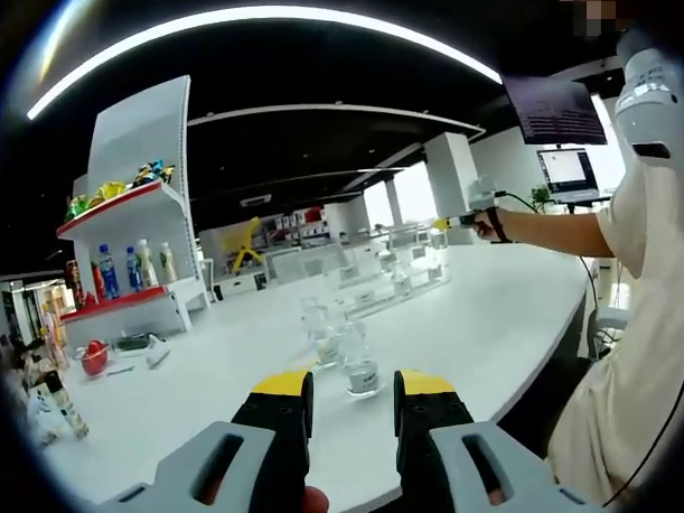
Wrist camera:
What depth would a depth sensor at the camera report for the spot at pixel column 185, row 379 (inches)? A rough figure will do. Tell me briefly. The camera is 14 in from the spot at pixel column 185, row 379.
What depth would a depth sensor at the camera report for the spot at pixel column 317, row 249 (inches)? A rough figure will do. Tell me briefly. The camera is 57 in from the spot at pixel column 317, row 249.
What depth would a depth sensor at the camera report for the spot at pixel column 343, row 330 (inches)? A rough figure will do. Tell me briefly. The camera is 10 in from the spot at pixel column 343, row 330.
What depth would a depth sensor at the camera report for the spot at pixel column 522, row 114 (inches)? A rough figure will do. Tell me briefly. The camera is 26 in from the spot at pixel column 522, row 114.
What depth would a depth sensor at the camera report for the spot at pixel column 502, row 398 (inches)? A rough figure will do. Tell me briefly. The camera is 7 in from the spot at pixel column 502, row 398.
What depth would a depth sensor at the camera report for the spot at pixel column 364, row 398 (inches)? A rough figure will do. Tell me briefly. The camera is 10 in from the spot at pixel column 364, row 398.
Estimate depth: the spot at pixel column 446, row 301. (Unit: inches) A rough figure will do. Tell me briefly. 19 in from the camera.
